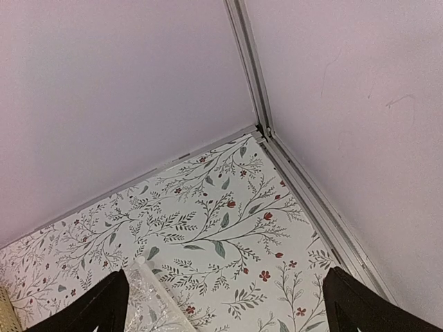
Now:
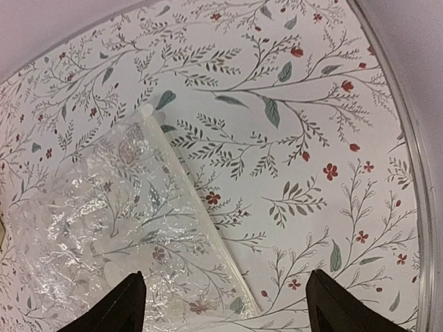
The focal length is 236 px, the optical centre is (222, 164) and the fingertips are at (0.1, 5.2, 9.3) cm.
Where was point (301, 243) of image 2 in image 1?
[254, 326]
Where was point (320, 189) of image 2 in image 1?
[259, 289]
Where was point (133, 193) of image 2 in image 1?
[138, 314]
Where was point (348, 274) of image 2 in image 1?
out of view
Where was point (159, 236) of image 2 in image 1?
out of view
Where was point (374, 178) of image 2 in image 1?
[298, 270]
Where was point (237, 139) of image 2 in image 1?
[200, 270]
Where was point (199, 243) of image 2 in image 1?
out of view
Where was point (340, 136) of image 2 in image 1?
[267, 251]
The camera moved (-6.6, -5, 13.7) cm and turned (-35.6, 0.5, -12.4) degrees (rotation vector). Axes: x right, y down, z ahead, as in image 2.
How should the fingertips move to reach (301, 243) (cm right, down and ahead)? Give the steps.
Match in image 1: (254, 326)
Lens distortion: too large to triangulate
Depth ≈ 22.3 cm
Right of the camera ≈ 8.0 cm
Down from the camera ≈ 8.0 cm
Offset = (right, down, depth) − fingertips = (8.0, 8.0, 22.3) − (0.1, 5.2, 9.3) = (7.9, 2.8, 13.0) cm
Is that point where the fingertips would close? no
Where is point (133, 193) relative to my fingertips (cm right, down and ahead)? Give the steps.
Match in image 1: (138, 314)
Lens distortion: too large to triangulate
Depth ≈ 26.5 cm
Right of the camera ≈ -10.5 cm
Down from the camera ≈ 3.4 cm
Offset = (right, down, depth) − fingertips = (-10.5, 3.4, 26.5) − (0.1, 5.2, 9.3) = (-10.6, -1.8, 17.2) cm
Is that point where the fingertips would close? no
